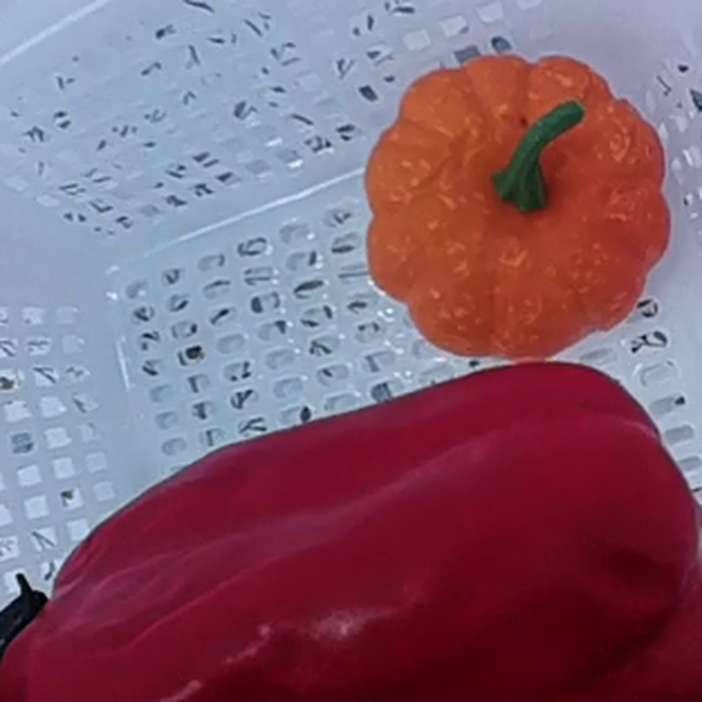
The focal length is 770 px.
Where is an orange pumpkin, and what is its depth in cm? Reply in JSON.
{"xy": [516, 180], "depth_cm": 16.5}
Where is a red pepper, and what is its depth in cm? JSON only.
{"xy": [465, 584], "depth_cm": 6.0}
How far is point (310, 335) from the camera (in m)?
0.245
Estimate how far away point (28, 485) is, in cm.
22.4
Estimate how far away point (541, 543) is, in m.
0.061
